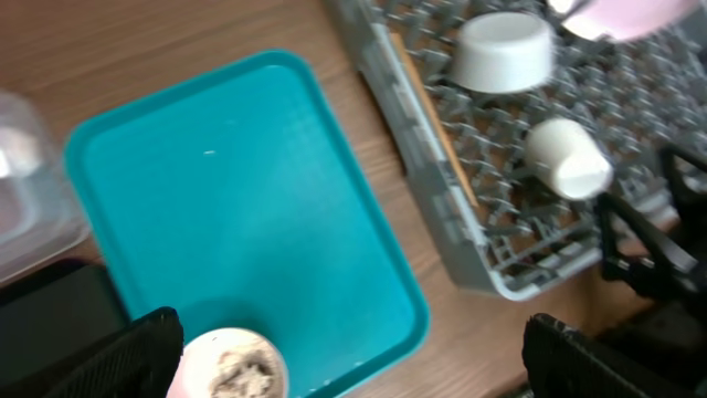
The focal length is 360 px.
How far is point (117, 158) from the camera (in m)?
0.417
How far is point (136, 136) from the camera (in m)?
0.423
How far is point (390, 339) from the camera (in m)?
0.443
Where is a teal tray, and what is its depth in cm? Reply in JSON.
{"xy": [244, 233], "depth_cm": 43.0}
